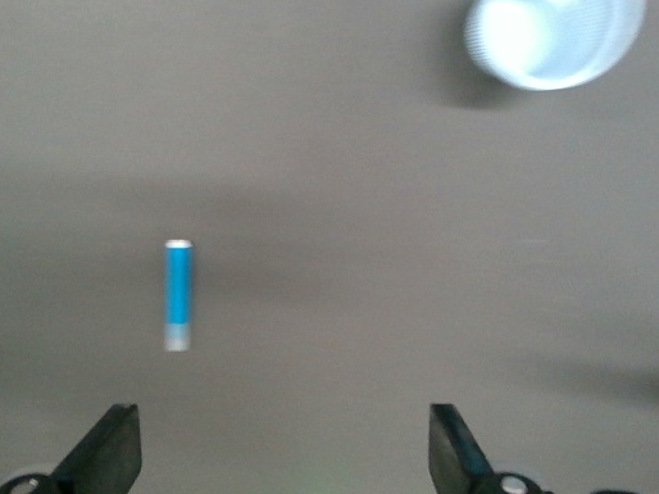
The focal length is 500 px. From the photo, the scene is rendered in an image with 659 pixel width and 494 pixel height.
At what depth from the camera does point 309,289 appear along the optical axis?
1.699 ft

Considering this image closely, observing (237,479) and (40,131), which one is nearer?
(40,131)

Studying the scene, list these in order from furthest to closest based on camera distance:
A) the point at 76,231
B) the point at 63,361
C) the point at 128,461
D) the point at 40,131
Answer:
the point at 63,361 > the point at 76,231 > the point at 40,131 > the point at 128,461

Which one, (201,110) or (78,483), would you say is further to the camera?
(201,110)

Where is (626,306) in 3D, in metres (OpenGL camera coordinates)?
(0.288, -0.057, -0.492)

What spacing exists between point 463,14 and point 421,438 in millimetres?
438

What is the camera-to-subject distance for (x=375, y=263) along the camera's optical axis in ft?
1.64

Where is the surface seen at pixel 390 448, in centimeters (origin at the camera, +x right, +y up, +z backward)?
(7.0, -23.3, -57.7)

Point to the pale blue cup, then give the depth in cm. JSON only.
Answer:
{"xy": [554, 14], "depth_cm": 40.4}

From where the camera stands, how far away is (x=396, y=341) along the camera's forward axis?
529mm

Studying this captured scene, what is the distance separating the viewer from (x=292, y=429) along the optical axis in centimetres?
58.1

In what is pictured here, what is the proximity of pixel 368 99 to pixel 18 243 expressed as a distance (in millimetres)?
410

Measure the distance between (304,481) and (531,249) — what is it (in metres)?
0.38

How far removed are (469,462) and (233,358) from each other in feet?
1.53

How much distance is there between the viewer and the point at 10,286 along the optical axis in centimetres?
55.2

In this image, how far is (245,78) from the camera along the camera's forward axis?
1.479 feet

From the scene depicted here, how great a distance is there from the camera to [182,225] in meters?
0.51

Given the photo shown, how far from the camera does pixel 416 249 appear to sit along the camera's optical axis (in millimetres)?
492
